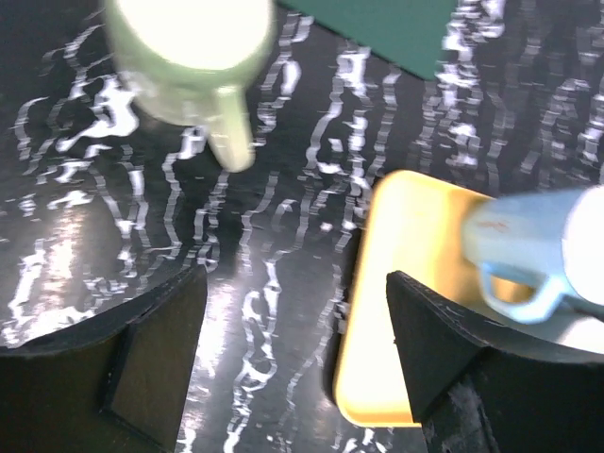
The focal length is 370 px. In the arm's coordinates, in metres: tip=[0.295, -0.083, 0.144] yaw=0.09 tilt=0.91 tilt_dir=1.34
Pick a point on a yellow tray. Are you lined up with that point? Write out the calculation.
Yellow tray: pixel (411, 236)
Spot straight below the gripper: (232, 252)
Offset right in the image ≈ 0.161 m
Offset up in the image ≈ 0.011 m
Image right, in the arm's axes = (cos(yaw), sin(yaw)) = (cos(0.09), sin(0.09)) = (0.996, 0.090)
Image up, in the arm's axes = (-sin(yaw), cos(yaw)) = (-0.090, 0.996)
Move = offset right × image right + offset up × image up = 0.161 × (0.996, 0.090) + 0.011 × (-0.090, 0.996) = (0.159, 0.025) m
New position = tip + move = (0.295, -0.083) + (0.159, 0.025) = (0.454, -0.058) m
Length of the move = √(0.159² + 0.025²) = 0.161 m
Lined up (within 0.02 m)? 0.161 ≥ 0.02, so no
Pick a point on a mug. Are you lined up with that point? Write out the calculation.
Mug: pixel (540, 241)
Spot straight below the gripper: (232, 252)
Offset right in the image ≈ 0.201 m
Offset up in the image ≈ 0.011 m
Image right, in the arm's axes = (cos(yaw), sin(yaw)) = (cos(0.09), sin(0.09)) = (0.996, 0.090)
Image up, in the arm's axes = (-sin(yaw), cos(yaw)) = (-0.090, 0.996)
Move = offset right × image right + offset up × image up = 0.201 × (0.996, 0.090) + 0.011 × (-0.090, 0.996) = (0.199, 0.029) m
New position = tip + move = (0.295, -0.083) + (0.199, 0.029) = (0.494, -0.054) m
Length of the move = √(0.199² + 0.029²) = 0.201 m
Lined up (within 0.02 m)? 0.201 ≥ 0.02, so no
